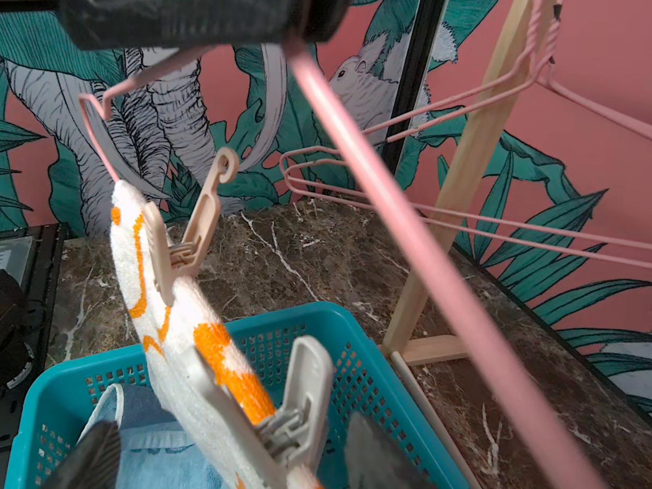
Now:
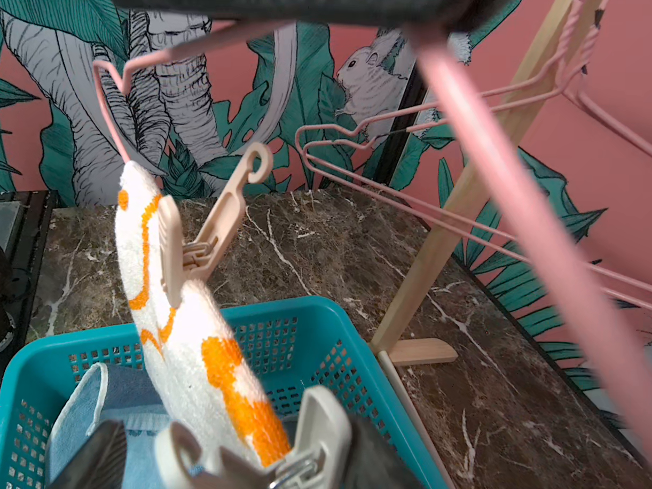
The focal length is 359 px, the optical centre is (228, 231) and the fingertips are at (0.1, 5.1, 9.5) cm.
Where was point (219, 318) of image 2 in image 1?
[207, 307]
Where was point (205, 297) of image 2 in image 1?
[194, 290]
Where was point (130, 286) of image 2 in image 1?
[129, 295]
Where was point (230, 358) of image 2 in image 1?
[219, 340]
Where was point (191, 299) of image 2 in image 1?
[182, 294]
